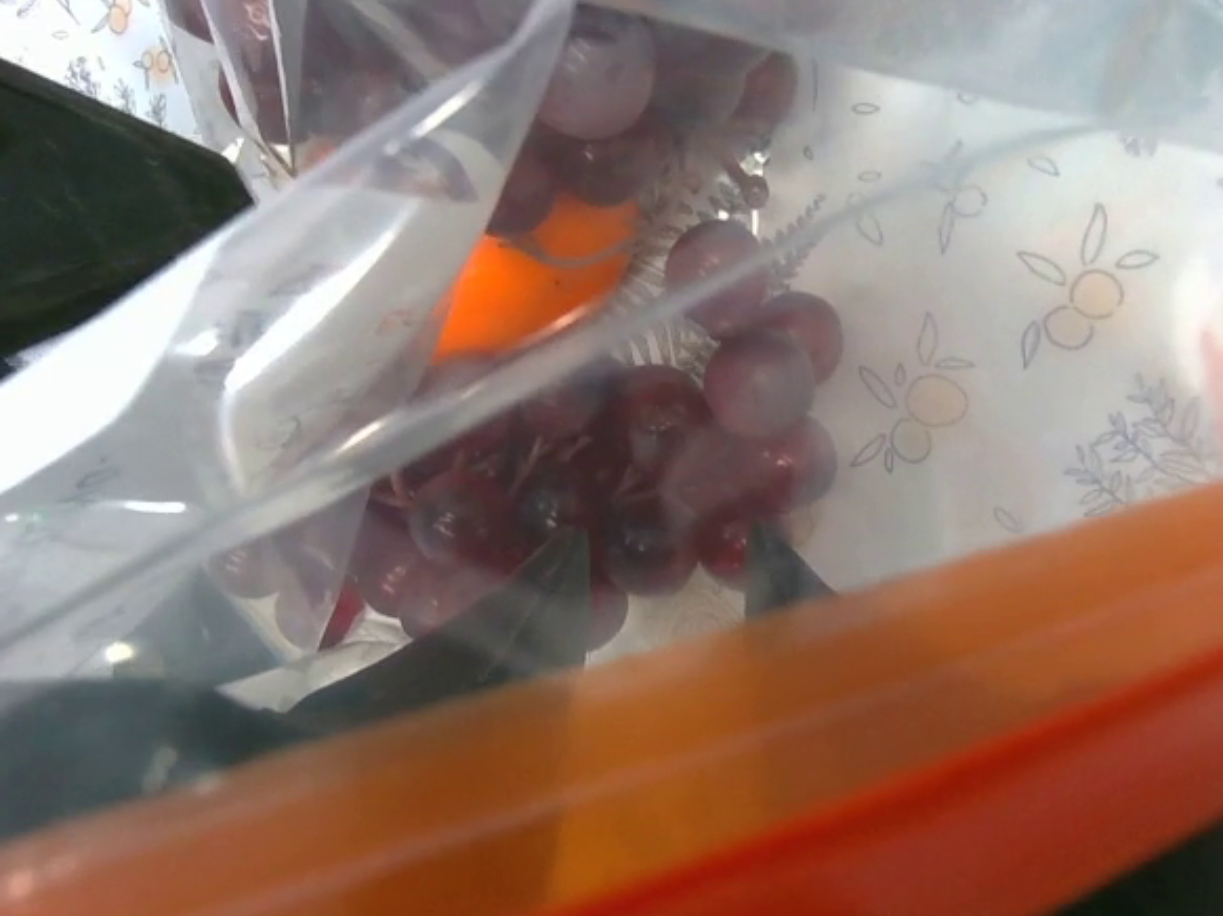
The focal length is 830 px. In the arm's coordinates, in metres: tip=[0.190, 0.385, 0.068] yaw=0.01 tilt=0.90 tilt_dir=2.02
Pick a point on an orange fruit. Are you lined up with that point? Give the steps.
Orange fruit: pixel (507, 297)
Spot straight below the gripper: (772, 507)
Error right in the picture ≈ -0.037 m
Error up in the picture ≈ 0.046 m
Picture right, in the arm's axes = (cos(yaw), sin(yaw)) = (cos(0.01), sin(0.01)) = (1.000, 0.010)
Picture up, in the arm's axes = (-sin(yaw), cos(yaw)) = (-0.010, 1.000)
Move = error right × picture right + error up × picture up = -0.037 × (1.000, 0.010) + 0.046 × (-0.010, 1.000) = (-0.037, 0.046) m
New position = tip + move = (0.190, 0.385) + (-0.037, 0.046) = (0.153, 0.431) m
Distance to move = √((-0.037)² + 0.046²) = 0.059 m
Lined up (within 0.02 m)? 0.059 ≥ 0.02, so no
